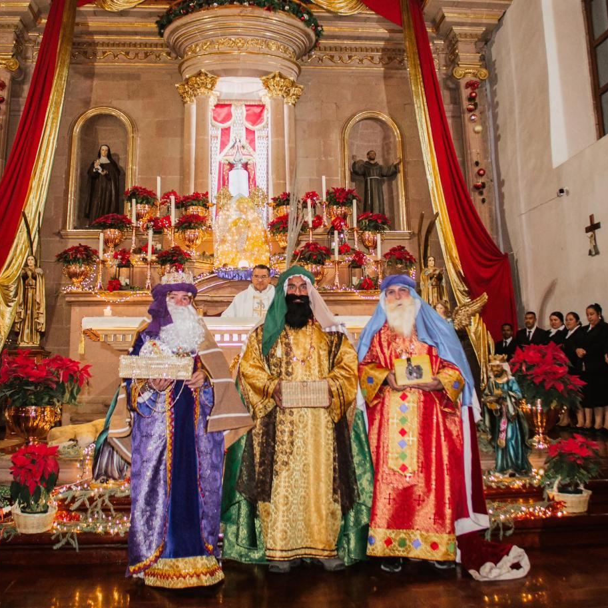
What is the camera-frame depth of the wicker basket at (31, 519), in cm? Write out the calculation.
Edge pixels: (11, 515), (55, 515)
True size across the view ≈ 27.3 cm
Size in pixels = 55 − 11 = 44 px
Focal length ≈ 670 px
Depth = focal length × true size ÷ size in pixels = 670 × 27.3 ÷ 44 = 415.7 cm
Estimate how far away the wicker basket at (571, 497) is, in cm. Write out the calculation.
Edge pixels: (547, 492), (591, 492)
True size across the view ≈ 30.5 cm
Size in pixels = 591 − 547 = 44 px
Depth = focal length × true size ÷ size in pixels = 670 × 30.5 ÷ 44 = 464.4 cm
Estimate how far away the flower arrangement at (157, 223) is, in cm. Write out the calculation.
Edge pixels: (143, 229), (171, 225)
True size across the view ≈ 37.5 cm
Size in pixels = √((171 − 143)² + (229 − 225)²) = 28 px
Depth = focal length × true size ÷ size in pixels = 670 × 37.5 ÷ 28 = 897.3 cm
